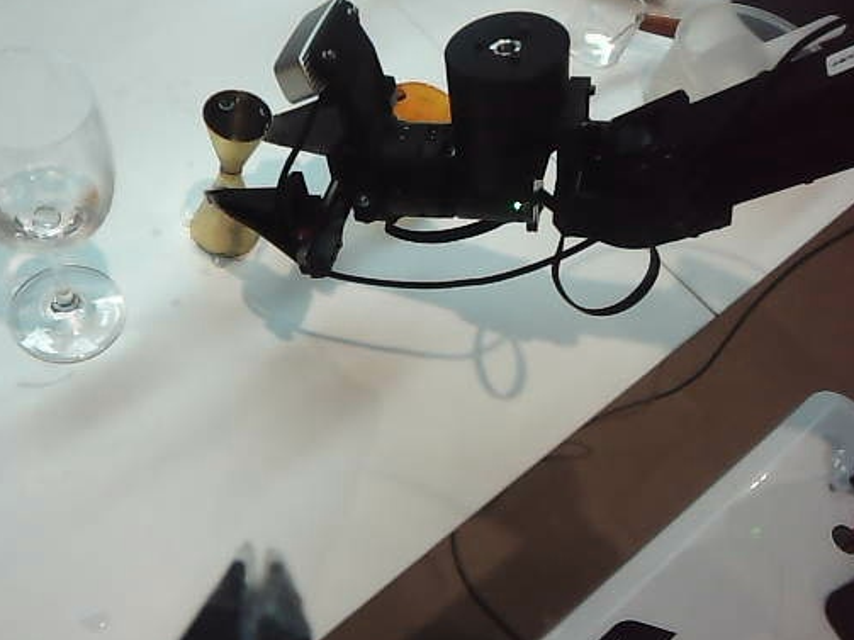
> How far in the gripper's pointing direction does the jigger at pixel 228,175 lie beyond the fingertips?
Around 42.8cm
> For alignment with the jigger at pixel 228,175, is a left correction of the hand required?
Yep
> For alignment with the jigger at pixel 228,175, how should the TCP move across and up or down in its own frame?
Left 6.4cm, down 11.1cm
